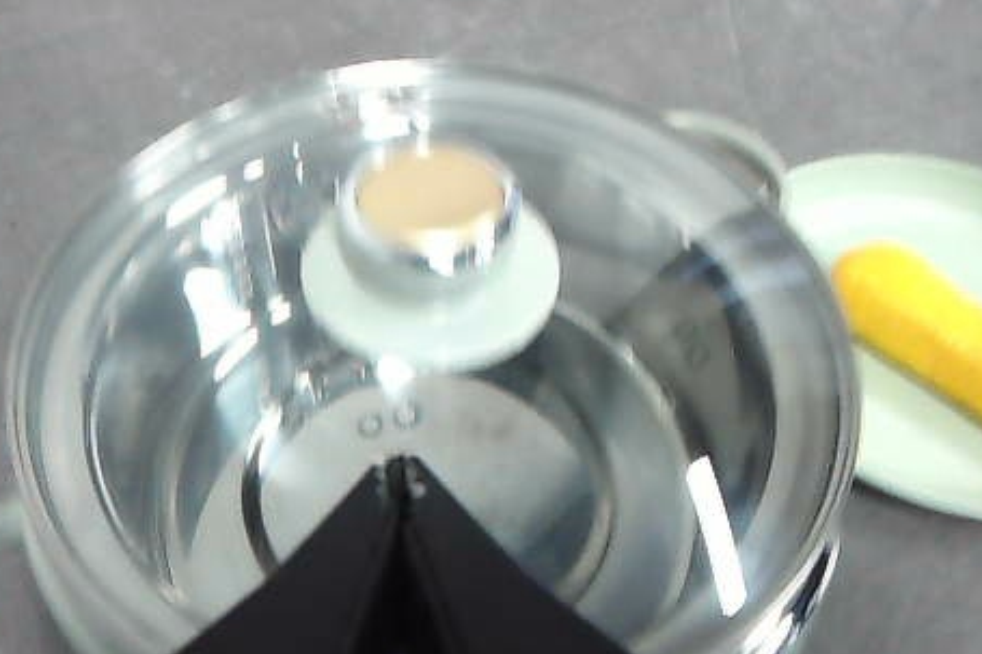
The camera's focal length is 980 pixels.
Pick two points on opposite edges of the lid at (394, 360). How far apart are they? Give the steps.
Physical size ≈ 24.2 cm
Endpoints: (16, 348), (851, 376)
Size in the image = √((851 − 16)² + (376 − 348)²) = 835 px
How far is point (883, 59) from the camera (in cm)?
58.5
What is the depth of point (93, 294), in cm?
31.5
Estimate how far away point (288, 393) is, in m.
0.374
